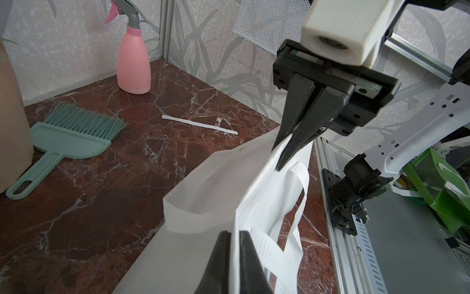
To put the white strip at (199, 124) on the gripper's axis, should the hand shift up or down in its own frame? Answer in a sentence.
In gripper coordinates, pointing straight at the white strip at (199, 124) requires the gripper to move down.
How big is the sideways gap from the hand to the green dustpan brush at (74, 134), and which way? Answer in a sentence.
The lateral offset of the green dustpan brush at (74, 134) from the gripper fingertips is 30.9 centimetres to the left.
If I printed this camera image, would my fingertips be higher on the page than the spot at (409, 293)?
Yes.
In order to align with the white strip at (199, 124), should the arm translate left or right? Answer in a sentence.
Relative to the gripper, the white strip at (199, 124) is on the left.
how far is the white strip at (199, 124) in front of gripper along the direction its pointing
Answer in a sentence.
The white strip at (199, 124) lies ahead of the gripper tips, along the gripper axis, by 40.5 centimetres.
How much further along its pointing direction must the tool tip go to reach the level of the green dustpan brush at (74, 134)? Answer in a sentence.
Along the gripper's pointing direction, the green dustpan brush at (74, 134) lies ahead of the fingertips by 23.1 centimetres.
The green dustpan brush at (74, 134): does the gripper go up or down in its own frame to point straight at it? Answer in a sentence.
In the gripper frame, the vertical direction toward the green dustpan brush at (74, 134) is down.
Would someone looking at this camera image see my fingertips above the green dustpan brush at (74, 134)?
No.
